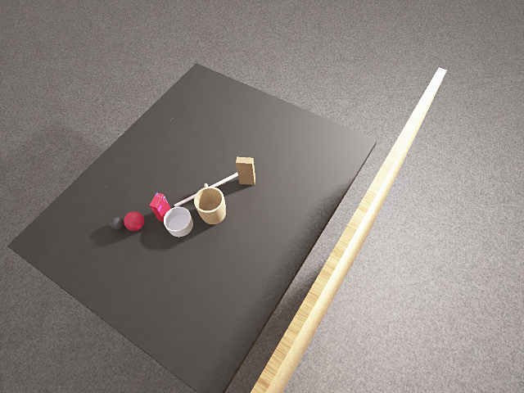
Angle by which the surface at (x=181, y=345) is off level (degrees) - 0 deg
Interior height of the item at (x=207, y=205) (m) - 0.083 m
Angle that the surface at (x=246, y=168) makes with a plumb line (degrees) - 0 deg
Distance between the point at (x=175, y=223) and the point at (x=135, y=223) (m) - 0.113 m
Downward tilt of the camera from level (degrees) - 59 deg
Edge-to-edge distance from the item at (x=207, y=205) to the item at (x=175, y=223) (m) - 0.023 m
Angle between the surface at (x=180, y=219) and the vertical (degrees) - 90 deg
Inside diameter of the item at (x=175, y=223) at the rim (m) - 0.075 m
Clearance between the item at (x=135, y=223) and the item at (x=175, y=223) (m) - 0.064 m
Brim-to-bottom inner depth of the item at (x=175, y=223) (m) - 0.040 m
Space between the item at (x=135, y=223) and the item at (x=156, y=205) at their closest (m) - 0.036 m
